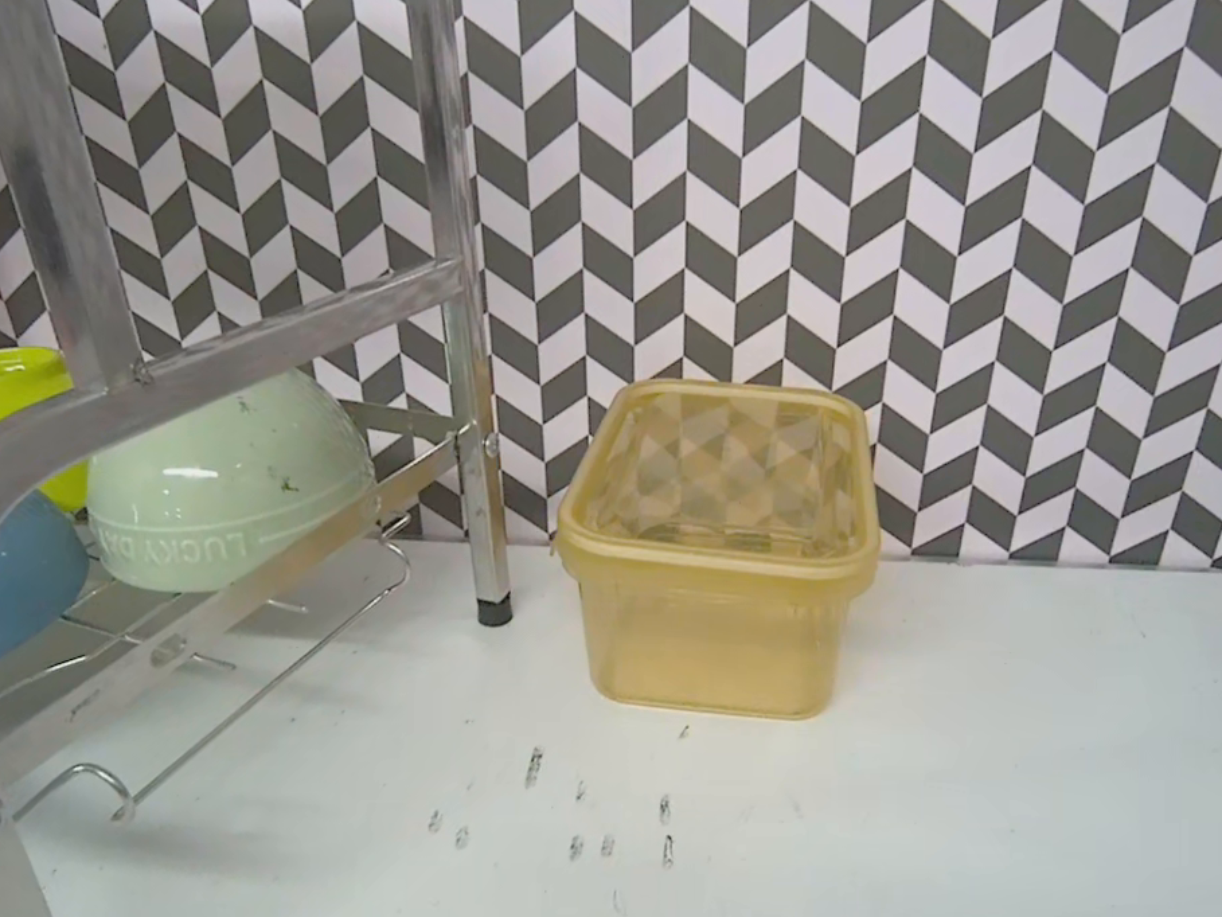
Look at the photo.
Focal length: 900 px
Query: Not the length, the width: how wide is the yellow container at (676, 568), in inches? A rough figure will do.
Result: 4 inches.
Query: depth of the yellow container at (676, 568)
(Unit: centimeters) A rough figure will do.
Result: 31 centimeters.
